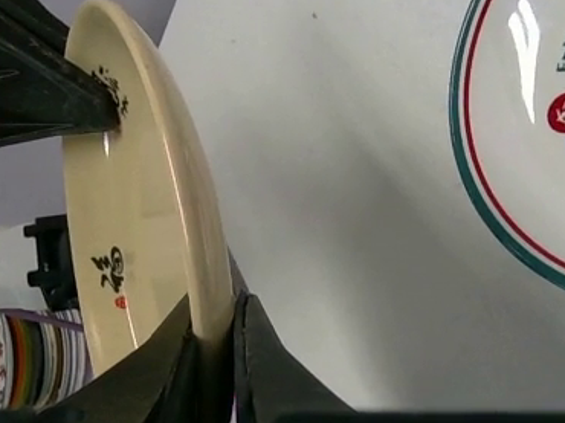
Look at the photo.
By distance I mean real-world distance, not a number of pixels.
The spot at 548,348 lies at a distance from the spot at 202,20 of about 0.479 m.
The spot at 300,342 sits 0.451 m from the camera.
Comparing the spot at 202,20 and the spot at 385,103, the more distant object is the spot at 202,20.
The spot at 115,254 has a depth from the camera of 0.217 m.
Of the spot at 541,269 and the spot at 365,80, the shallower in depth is the spot at 541,269.
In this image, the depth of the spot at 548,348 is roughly 0.294 m.
